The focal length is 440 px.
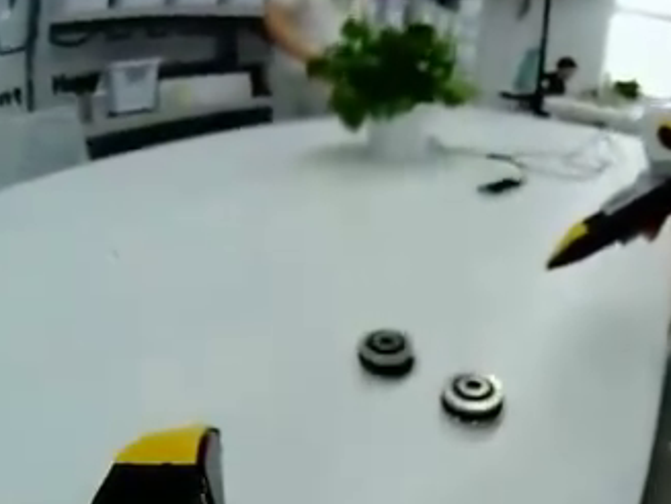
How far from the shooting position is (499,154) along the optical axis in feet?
3.303

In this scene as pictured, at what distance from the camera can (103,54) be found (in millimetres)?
2160

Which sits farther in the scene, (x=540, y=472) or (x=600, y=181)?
(x=600, y=181)

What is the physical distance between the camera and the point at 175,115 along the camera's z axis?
220.5 centimetres

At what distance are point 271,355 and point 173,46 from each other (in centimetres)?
272.1

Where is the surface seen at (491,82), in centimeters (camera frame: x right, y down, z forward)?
(182.6, -207.4, 476.1)

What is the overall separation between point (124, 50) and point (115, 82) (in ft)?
1.441

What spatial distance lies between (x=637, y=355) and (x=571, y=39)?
17.322ft

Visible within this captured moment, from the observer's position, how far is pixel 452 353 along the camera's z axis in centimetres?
34.3

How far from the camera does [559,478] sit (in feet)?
0.714

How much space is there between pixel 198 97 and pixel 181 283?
7.429 feet

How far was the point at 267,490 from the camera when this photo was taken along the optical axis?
232 millimetres

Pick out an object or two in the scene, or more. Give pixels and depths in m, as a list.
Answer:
- person (310,3): 1.518 m

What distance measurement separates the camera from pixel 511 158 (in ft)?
3.192

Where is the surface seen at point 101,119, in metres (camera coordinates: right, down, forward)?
(-1.253, -0.634, 1.958)

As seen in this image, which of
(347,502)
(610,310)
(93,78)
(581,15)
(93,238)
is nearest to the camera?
(347,502)

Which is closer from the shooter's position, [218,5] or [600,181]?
[600,181]

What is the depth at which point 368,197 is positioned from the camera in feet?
2.293
